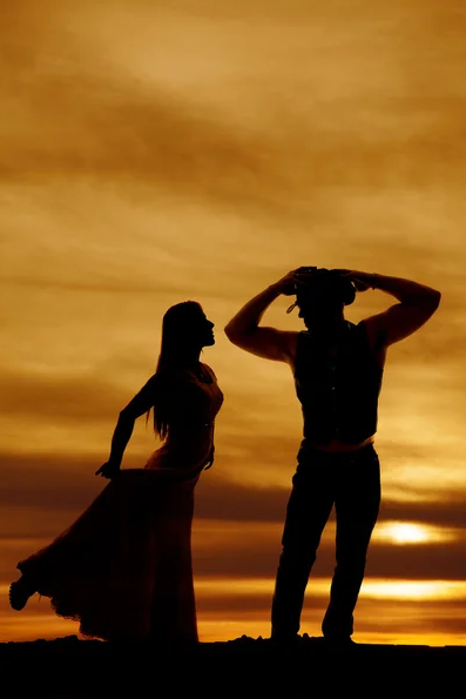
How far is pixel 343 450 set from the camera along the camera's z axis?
33.8ft

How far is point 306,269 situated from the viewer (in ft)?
34.7

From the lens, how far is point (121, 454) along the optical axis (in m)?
10.9

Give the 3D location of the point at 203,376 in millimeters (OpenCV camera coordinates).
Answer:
(-240, 221, 11281)

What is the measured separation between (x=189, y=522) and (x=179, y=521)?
0.10 metres

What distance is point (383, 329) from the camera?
10.4 meters

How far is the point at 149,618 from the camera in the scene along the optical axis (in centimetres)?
1118

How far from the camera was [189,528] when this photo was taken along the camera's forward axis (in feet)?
37.1

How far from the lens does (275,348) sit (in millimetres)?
10555

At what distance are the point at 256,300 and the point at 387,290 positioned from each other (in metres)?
1.01

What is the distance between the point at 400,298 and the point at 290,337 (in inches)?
35.2

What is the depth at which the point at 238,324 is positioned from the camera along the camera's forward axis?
10648 millimetres

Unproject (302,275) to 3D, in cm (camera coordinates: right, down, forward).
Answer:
(53, -56, 1050)

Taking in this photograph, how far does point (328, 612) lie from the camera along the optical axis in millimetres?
10470

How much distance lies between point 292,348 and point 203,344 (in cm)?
98

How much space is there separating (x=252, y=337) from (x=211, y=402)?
826mm

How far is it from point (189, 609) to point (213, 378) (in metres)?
1.91

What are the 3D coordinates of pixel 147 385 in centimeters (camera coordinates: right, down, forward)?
(-68, 29, 1102)
